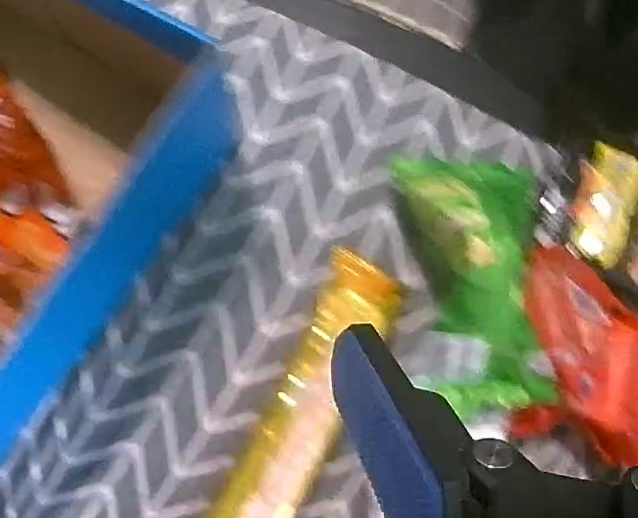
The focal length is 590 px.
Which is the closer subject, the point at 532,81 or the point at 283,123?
the point at 283,123

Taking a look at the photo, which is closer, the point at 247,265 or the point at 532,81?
the point at 247,265

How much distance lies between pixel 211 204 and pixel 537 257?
0.581 ft

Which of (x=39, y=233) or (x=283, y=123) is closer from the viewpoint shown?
(x=39, y=233)

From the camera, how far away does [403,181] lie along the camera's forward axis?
0.293m

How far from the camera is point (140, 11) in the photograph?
0.695 feet

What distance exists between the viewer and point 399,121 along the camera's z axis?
327 millimetres

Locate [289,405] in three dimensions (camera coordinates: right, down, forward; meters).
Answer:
(-0.011, 0.067, 0.268)

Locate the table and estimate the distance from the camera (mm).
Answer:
(319,137), 321 mm

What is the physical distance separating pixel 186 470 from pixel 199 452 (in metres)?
0.012

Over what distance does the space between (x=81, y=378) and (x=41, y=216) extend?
8.9 centimetres

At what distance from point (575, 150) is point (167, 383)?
25.6 centimetres

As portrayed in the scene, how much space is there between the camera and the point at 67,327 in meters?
0.238

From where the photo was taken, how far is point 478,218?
0.863 feet

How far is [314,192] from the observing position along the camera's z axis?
31.6 centimetres

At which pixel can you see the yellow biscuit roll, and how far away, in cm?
[271,444], 26.5 cm

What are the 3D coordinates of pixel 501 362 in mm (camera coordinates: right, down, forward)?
(84, 47, 257)

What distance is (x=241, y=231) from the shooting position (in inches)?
12.13

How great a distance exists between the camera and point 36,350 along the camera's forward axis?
21.7cm
